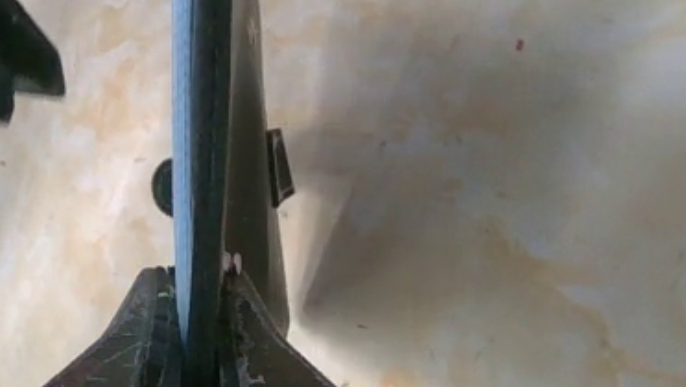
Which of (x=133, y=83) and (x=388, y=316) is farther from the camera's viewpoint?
(x=133, y=83)

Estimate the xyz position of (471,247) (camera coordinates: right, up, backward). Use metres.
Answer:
(0.033, -0.014, -0.221)

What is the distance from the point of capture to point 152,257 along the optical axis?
0.327 meters

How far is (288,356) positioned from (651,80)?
5.29 inches

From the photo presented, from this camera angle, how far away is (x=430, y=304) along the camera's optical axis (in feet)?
0.743

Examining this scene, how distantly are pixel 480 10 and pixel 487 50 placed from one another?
0.014 meters

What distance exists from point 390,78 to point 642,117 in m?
0.083

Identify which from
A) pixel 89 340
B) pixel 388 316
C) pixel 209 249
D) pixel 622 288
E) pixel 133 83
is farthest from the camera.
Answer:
pixel 133 83

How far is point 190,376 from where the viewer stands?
10.1 cm

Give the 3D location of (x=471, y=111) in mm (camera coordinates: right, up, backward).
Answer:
(35, 23, -232)

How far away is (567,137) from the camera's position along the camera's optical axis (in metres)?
0.210

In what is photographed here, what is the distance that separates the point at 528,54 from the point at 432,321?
3.02 inches

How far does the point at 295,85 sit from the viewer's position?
287mm

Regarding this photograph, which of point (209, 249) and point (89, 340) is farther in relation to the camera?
point (89, 340)

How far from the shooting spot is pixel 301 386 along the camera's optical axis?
0.091 metres

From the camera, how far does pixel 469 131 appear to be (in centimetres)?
23.1

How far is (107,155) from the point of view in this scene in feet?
1.229

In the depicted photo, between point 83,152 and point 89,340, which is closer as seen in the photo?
point 89,340

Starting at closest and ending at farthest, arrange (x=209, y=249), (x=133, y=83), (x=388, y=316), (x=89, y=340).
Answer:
1. (x=209, y=249)
2. (x=388, y=316)
3. (x=89, y=340)
4. (x=133, y=83)

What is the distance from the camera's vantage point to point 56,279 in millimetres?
383

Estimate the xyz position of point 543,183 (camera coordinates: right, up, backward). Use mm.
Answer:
(49, 3, -211)

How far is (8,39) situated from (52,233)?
0.754 ft

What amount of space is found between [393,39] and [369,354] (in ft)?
0.325
